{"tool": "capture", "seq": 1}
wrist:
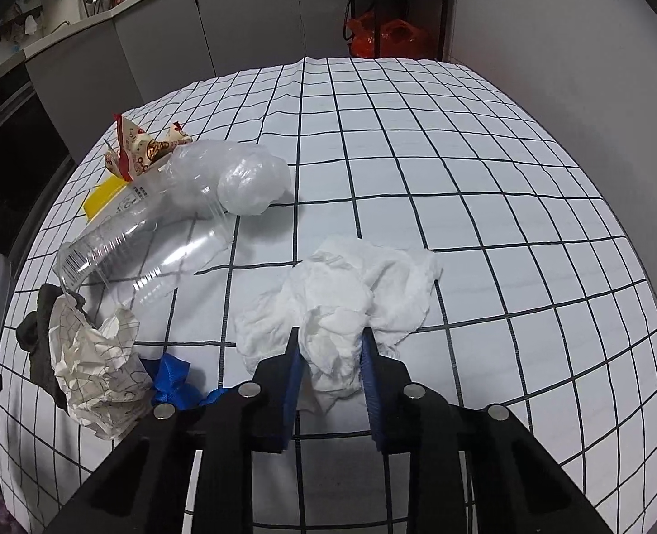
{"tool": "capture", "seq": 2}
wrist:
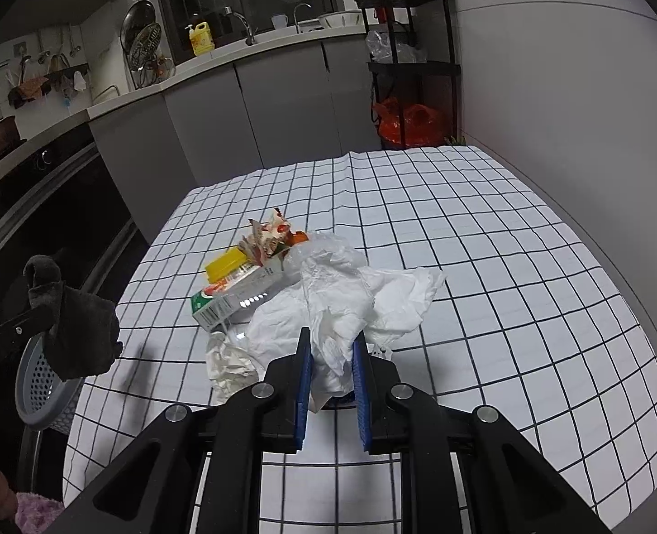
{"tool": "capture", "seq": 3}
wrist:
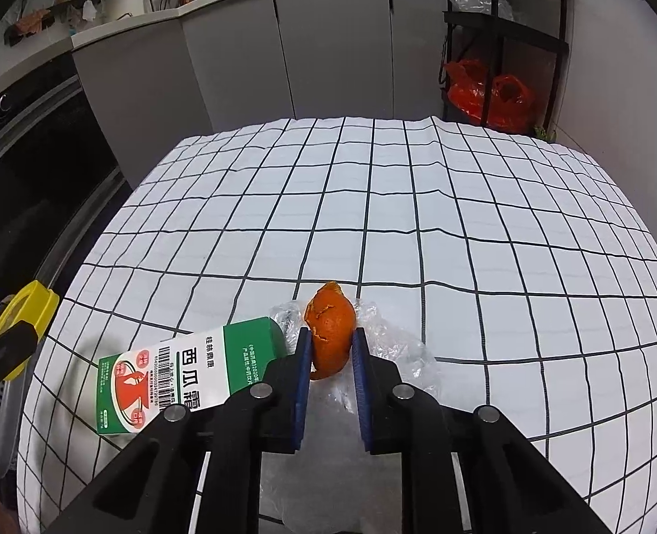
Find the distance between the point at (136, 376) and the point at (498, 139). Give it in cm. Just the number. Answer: 42.8
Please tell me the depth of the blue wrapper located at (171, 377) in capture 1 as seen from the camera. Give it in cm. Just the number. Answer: 10.6
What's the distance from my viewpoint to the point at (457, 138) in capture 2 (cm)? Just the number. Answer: 74.3
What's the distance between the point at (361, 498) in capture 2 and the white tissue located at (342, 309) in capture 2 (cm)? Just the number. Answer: 14.1
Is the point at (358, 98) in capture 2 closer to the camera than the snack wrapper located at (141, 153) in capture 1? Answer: nope
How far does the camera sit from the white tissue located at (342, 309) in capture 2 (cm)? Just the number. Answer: 12.1
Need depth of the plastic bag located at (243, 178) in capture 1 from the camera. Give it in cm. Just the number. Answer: 14.4
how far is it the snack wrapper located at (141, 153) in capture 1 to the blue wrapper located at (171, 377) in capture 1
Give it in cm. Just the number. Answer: 12.7
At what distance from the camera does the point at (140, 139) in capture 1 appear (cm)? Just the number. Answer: 12.9
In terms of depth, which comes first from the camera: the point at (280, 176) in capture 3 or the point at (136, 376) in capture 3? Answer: point at (136, 376) in capture 3
